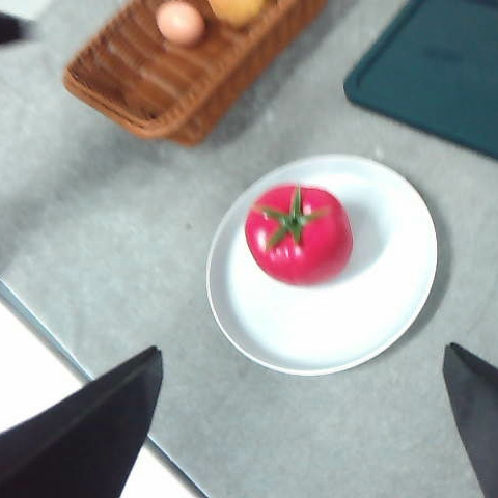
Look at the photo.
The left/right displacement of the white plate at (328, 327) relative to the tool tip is 1.9 cm right.
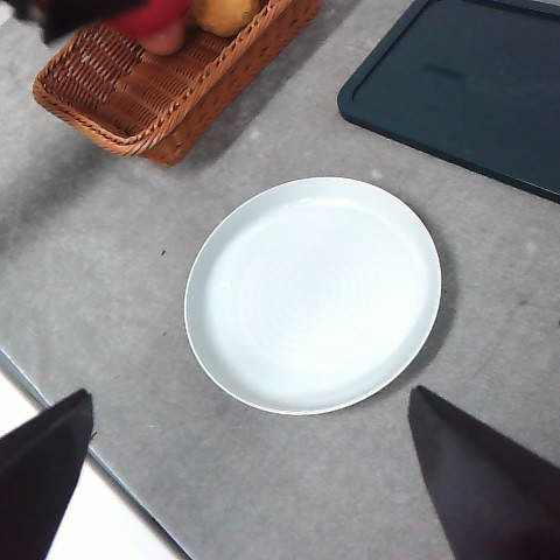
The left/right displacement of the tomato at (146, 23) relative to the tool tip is 9.2 cm left.
